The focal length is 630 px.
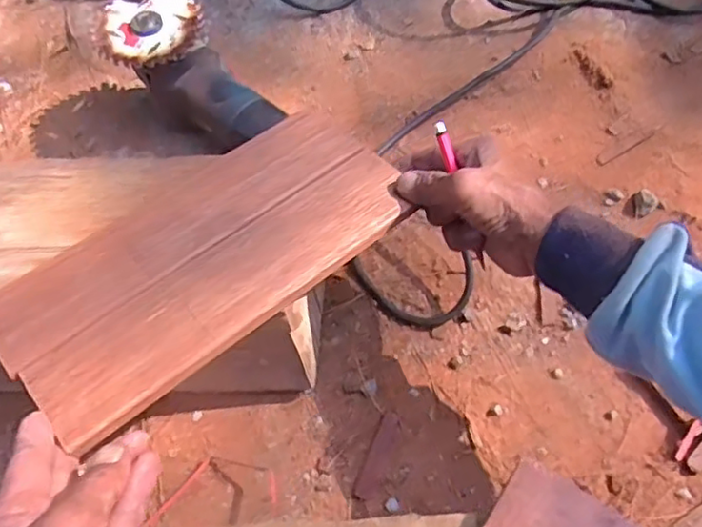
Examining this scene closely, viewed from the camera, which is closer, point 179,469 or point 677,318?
point 677,318

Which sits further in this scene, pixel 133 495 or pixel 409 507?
pixel 409 507

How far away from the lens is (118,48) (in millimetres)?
607

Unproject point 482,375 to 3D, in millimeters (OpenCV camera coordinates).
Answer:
(107, 91, 510)

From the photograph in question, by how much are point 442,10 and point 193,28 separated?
29.2 cm

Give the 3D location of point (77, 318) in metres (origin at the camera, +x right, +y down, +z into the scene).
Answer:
(-0.163, 0.033, 0.395)

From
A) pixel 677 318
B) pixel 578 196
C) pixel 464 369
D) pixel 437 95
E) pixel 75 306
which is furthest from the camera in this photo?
pixel 437 95

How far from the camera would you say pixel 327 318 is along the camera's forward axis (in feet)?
1.769

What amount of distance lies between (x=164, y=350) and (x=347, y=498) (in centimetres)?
18.5

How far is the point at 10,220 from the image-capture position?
0.471 metres

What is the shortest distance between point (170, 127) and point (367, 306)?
0.896 feet

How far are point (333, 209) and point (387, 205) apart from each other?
0.036 metres

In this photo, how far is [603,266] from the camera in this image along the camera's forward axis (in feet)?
1.143

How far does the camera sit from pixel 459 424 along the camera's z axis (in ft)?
1.606

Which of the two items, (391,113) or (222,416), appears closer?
(222,416)

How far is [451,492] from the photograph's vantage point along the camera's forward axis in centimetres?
46.4

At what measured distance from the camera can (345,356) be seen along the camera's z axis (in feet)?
1.712

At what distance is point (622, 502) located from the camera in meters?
0.452

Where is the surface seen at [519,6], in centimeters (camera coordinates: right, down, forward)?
(19.5, -29.7, 70.8)

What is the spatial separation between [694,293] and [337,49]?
0.517m

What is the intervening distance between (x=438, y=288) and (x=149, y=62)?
338 mm

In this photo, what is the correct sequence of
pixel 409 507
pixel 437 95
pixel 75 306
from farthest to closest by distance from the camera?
pixel 437 95
pixel 409 507
pixel 75 306

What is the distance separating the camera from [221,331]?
38.1 cm
